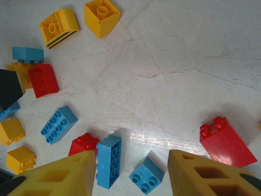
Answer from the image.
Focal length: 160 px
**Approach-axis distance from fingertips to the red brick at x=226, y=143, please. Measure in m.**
0.047

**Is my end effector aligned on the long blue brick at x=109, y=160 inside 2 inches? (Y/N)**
N

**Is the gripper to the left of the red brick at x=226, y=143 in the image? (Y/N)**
Y

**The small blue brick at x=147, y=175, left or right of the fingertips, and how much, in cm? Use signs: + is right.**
2.1

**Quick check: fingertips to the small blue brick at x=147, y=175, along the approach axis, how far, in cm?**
7.0

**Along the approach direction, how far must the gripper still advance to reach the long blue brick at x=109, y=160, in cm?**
8.2

